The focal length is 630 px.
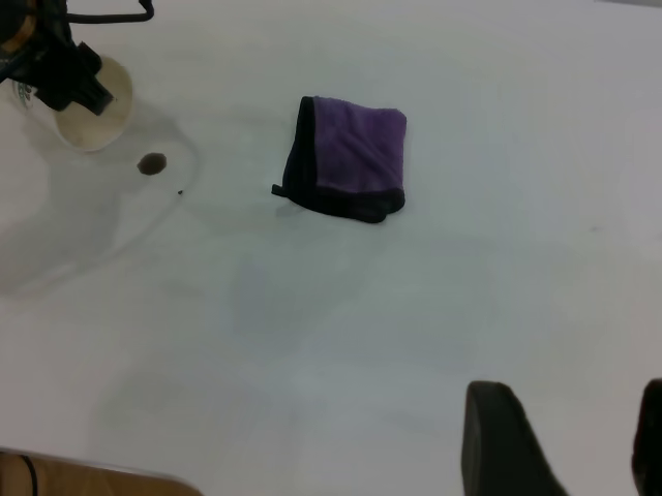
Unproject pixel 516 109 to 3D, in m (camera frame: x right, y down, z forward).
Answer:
(0.191, -0.145, 0.634)

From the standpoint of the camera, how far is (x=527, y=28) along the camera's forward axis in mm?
696

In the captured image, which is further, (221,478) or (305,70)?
(305,70)

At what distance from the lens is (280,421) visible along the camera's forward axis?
47.1 centimetres

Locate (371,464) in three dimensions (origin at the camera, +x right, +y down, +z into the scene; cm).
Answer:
(3.3, 15.2, 45.5)

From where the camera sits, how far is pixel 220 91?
0.645m

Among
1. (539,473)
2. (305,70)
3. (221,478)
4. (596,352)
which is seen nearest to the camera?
(539,473)

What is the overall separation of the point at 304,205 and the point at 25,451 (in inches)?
11.57

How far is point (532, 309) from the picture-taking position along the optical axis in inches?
20.47

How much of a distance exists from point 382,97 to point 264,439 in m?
0.361

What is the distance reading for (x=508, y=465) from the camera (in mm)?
94

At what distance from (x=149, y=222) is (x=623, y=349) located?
0.410 metres

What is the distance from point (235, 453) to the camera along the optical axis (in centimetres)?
45.9

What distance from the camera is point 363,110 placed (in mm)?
619

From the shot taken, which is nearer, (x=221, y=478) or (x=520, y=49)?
(x=221, y=478)

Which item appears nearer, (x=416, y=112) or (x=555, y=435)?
(x=555, y=435)

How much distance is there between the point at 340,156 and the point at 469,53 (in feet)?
0.676

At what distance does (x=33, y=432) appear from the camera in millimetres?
467

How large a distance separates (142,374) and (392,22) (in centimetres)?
46.2

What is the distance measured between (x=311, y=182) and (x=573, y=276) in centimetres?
24.0

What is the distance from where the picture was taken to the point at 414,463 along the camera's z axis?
0.456m

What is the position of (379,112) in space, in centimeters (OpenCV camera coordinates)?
(5.3, -13.9, 61.8)

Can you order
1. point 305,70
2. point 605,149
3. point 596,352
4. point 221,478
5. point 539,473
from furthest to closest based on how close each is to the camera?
point 305,70 → point 605,149 → point 596,352 → point 221,478 → point 539,473
